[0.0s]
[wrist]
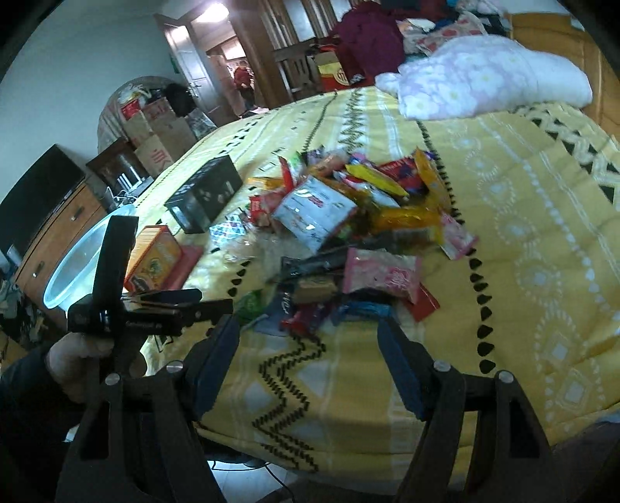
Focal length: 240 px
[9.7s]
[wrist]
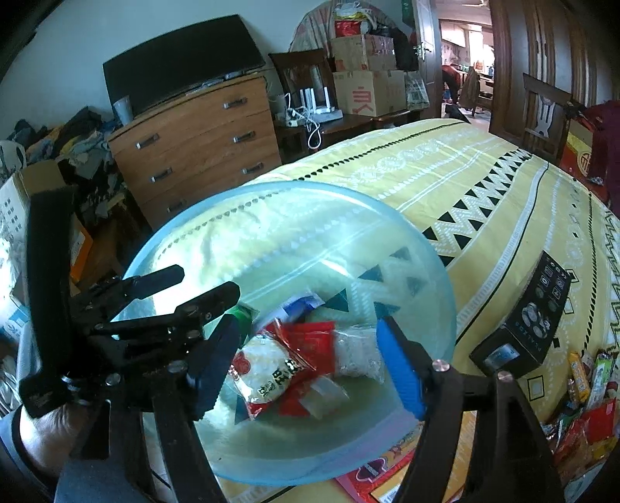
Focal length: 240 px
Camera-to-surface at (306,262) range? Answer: Looking through the camera, the surface at (306,262) is about 0.378m away.
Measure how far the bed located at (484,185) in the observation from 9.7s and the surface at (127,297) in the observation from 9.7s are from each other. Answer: The Euclidean distance from the bed located at (484,185) in the observation from 9.7s to the surface at (127,297) in the observation from 9.7s measures 0.719m.
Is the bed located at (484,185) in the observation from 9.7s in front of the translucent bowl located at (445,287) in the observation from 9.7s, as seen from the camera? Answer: No.
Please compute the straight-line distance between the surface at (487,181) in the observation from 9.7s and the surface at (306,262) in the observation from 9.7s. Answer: The surface at (487,181) in the observation from 9.7s and the surface at (306,262) in the observation from 9.7s are 0.550m apart.
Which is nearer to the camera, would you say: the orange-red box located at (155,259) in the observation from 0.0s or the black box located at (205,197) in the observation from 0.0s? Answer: Measured from the camera, the closer of the orange-red box located at (155,259) in the observation from 0.0s and the black box located at (205,197) in the observation from 0.0s is the orange-red box.
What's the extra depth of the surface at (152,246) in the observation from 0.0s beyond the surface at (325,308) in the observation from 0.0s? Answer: The depth gap between the surface at (325,308) in the observation from 0.0s and the farther surface at (152,246) in the observation from 0.0s is 0.093m.
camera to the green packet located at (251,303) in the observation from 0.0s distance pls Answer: Measured from the camera, the green packet located at (251,303) in the observation from 0.0s is 0.277m away.
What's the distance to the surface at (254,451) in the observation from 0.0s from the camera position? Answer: The z-distance from the camera to the surface at (254,451) in the observation from 0.0s is 0.182m.
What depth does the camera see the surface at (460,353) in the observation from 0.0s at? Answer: The surface at (460,353) in the observation from 0.0s lies at roughly 0.174m from the camera.
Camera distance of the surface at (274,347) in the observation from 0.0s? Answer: Along the camera's viewing axis, the surface at (274,347) in the observation from 0.0s is 0.248m out.
